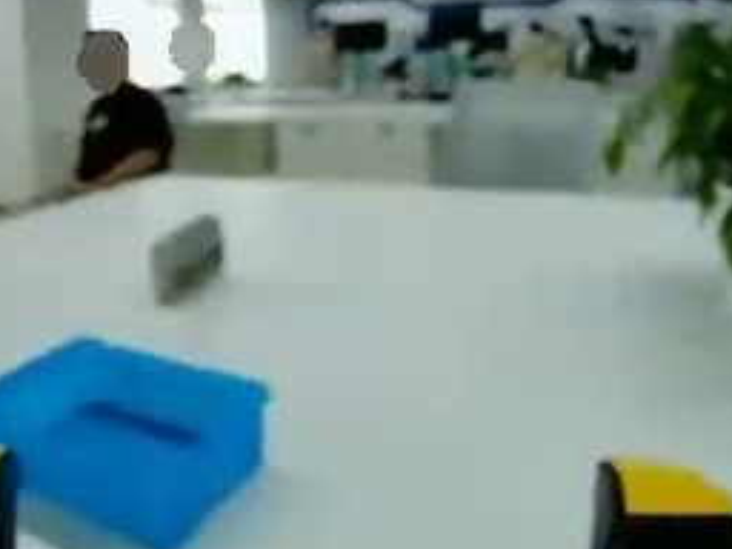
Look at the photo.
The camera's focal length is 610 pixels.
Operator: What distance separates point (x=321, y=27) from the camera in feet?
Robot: 16.3 ft
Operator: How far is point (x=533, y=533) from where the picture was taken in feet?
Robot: 1.0 ft
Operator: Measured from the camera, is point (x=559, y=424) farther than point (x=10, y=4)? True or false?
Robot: false
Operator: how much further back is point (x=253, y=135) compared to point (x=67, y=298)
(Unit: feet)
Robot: 9.4 ft
